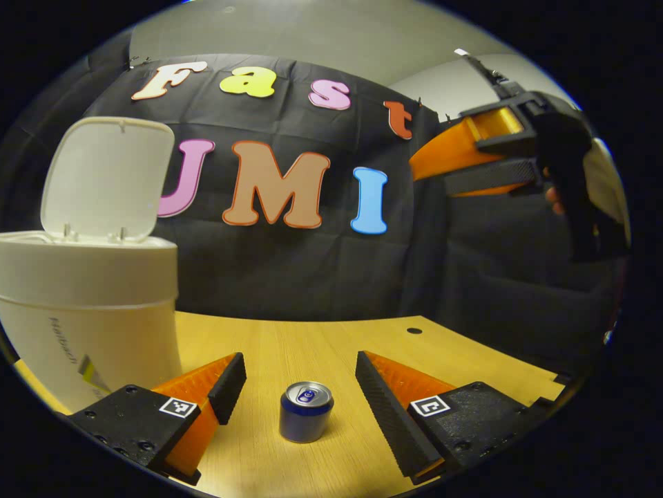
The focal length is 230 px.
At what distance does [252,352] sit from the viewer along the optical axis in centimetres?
41.2

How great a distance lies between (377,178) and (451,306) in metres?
0.637

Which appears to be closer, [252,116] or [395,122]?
[252,116]

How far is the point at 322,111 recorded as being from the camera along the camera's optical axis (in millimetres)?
667

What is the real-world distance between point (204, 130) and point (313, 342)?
776 mm

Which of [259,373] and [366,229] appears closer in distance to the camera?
[259,373]

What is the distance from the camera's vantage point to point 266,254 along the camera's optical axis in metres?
0.630

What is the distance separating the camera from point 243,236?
0.597 metres

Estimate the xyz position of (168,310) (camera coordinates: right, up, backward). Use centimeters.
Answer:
(-12.2, -5.4, -12.5)

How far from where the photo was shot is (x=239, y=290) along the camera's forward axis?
61.2 centimetres

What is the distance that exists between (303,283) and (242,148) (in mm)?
521

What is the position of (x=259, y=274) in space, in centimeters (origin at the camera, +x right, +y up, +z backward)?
(-21.7, -8.7, -62.9)

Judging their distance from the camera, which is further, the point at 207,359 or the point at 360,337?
the point at 360,337

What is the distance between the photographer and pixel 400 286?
0.821m

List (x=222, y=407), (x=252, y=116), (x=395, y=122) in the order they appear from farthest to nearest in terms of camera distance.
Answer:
(x=395, y=122) > (x=252, y=116) > (x=222, y=407)

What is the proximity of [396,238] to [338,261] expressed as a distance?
248 millimetres

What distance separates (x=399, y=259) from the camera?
31.56 inches

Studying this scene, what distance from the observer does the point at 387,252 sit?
78.2cm

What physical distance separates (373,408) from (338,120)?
2.898 ft

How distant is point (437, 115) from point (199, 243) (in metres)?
1.455

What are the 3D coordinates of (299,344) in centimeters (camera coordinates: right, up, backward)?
(-7.3, -26.7, -48.6)

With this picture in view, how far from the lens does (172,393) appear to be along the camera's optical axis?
6.3 centimetres

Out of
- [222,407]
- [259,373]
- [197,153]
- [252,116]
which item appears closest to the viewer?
[222,407]
